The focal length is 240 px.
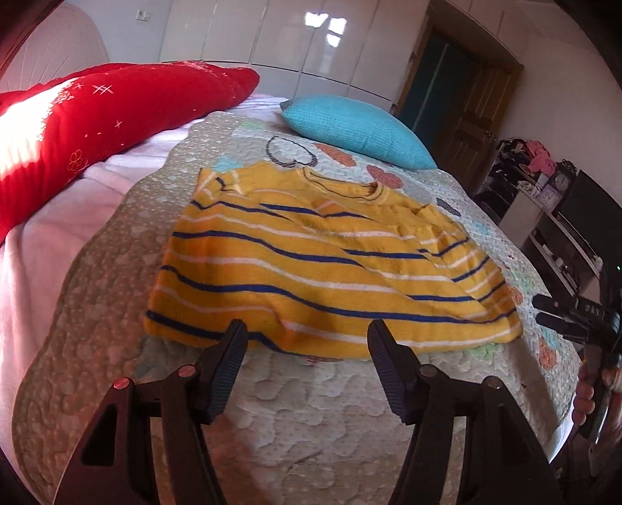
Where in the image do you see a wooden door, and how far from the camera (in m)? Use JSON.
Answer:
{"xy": [466, 116], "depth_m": 1.992}

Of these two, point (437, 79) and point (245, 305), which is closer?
point (245, 305)

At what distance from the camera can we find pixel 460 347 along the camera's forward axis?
17.6 centimetres

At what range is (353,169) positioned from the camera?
0.462 metres

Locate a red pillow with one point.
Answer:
(97, 116)

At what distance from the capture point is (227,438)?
0.104 meters

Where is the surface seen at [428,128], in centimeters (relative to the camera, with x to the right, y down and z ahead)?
(163.2, -178.6, 256.0)

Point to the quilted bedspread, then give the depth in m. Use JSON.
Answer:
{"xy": [311, 419], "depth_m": 0.128}

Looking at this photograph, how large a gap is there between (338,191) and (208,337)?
0.935 feet

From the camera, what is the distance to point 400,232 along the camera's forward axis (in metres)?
0.256

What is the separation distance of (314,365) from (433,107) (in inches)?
135.33

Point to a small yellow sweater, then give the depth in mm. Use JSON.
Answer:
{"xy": [311, 264], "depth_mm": 182}

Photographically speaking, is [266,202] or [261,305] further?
[266,202]

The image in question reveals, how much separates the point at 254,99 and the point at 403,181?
33.78 inches

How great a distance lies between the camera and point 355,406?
0.460 feet

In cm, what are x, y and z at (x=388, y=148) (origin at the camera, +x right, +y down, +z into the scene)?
(20.5, -28.5, 53.5)

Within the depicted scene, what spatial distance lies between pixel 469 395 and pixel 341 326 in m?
0.104

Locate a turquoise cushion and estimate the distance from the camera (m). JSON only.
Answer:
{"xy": [357, 127], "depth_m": 0.498}

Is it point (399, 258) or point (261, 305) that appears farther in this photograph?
point (399, 258)

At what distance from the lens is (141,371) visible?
0.115 m

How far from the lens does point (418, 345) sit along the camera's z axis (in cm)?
16.4

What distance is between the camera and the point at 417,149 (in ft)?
1.773
